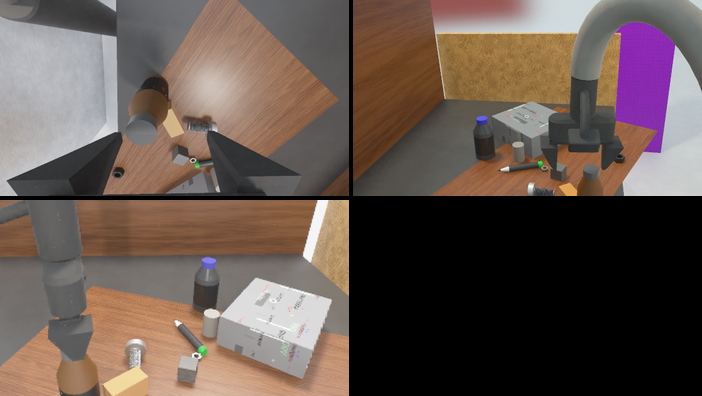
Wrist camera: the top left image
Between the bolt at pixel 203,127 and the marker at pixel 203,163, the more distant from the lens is the marker.
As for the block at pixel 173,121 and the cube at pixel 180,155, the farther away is the cube.
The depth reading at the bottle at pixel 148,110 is 13cm.
